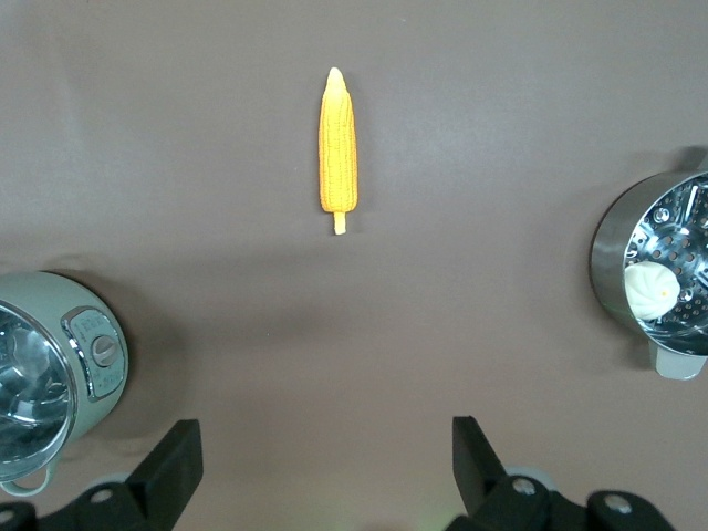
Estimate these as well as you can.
Q: By how much should the gripper move forward to bring its tips level with the corn at pixel (337, 187)?
A: 0.392 metres.
